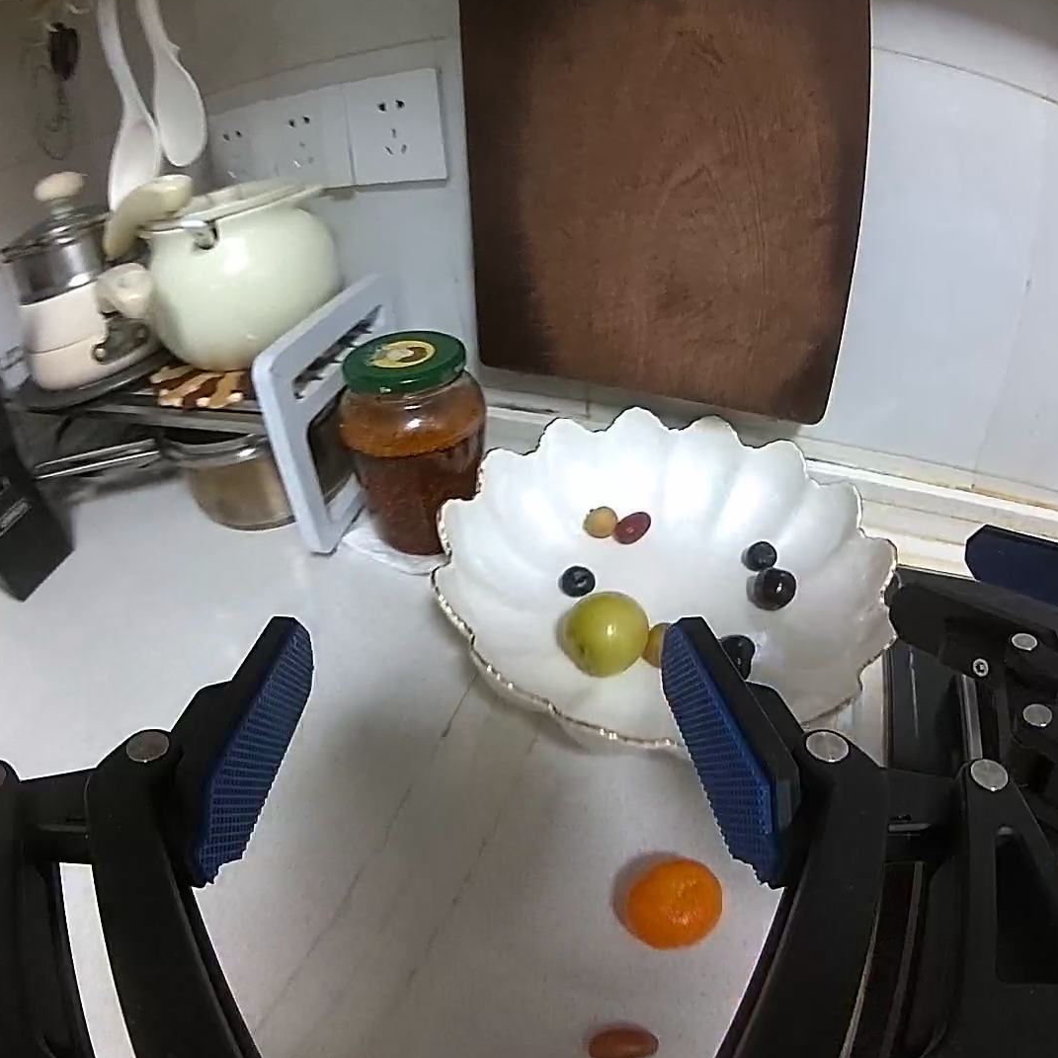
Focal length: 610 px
Q1. From the white scalloped bowl seen at (715, 494), is the large wooden cutting board seen at (666, 52) down or up in the frame?
A1. Up

Q2. The green-lidded jar is fixed in place; which horizontal direction should the large wooden cutting board seen at (666, 52) be shifted to reach it?
A2. Left

Q3. Does the green-lidded jar appear to the left or to the right of the white scalloped bowl seen at (715, 494) in the frame?
A3. Left

Q4. Answer farther or closer: relative to the camera, which way must the large wooden cutting board seen at (666, 52) move to reach the white scalloped bowl seen at (715, 494)?
A4. Farther

Q5. Relative to the photo, should the large wooden cutting board seen at (666, 52) be pushed down or up so it arrives at the green-lidded jar?
A5. Down

